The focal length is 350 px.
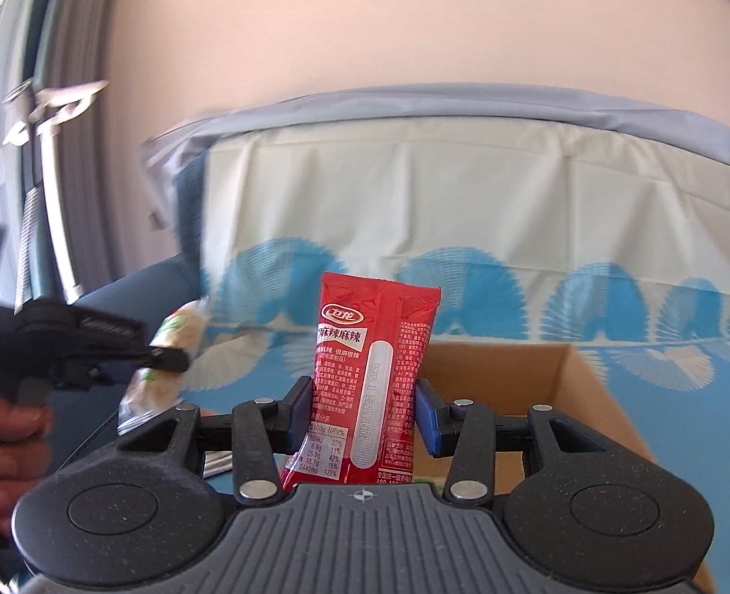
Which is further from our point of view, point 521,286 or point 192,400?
point 521,286

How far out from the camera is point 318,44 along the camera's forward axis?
0.699 metres

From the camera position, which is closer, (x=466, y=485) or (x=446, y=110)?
(x=466, y=485)

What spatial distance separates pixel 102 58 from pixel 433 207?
112.9 centimetres

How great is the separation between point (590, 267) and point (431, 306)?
1.964 feet

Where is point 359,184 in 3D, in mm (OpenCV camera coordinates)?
(-10, -201, 620)

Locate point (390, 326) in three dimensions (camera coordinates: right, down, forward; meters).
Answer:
(0.010, 0.011, 0.139)

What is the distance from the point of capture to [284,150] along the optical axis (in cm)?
63.5

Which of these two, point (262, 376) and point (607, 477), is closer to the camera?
point (607, 477)

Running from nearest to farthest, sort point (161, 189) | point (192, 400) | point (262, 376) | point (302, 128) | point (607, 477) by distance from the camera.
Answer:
point (607, 477)
point (192, 400)
point (262, 376)
point (302, 128)
point (161, 189)

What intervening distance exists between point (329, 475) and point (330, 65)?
0.857 metres

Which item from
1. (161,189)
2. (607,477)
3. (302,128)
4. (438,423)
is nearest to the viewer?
(607,477)

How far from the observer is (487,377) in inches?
15.85

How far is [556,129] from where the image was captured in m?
0.577

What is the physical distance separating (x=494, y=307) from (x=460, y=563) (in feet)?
1.977

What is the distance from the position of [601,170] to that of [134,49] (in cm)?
128.6

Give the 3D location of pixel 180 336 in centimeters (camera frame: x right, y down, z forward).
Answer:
(-14.7, 3.1, 25.6)

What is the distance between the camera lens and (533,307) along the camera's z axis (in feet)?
1.968

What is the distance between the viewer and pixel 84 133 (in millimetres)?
716

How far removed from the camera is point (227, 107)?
0.770m

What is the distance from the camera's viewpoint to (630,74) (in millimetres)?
595

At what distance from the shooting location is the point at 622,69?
1.954ft

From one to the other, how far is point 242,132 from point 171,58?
447mm
